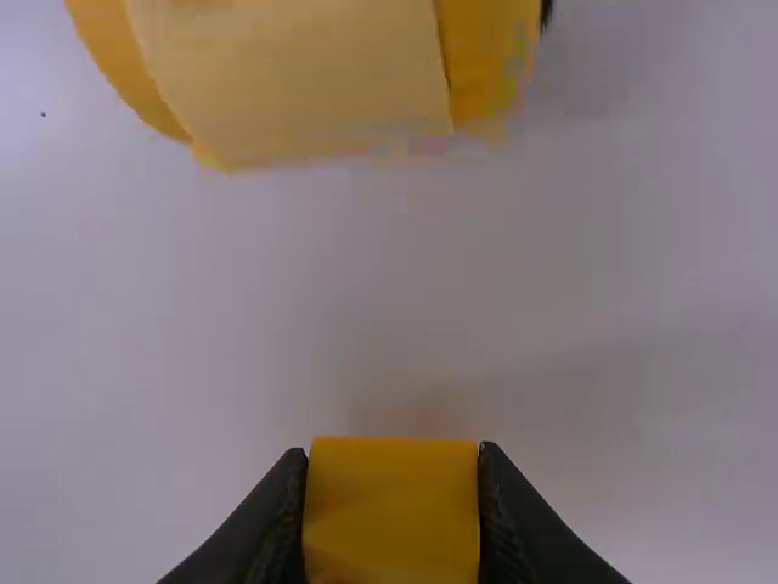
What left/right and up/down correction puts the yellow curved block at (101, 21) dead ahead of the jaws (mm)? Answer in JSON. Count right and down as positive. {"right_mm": -35, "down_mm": -78}
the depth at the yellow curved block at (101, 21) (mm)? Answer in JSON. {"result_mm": 56}
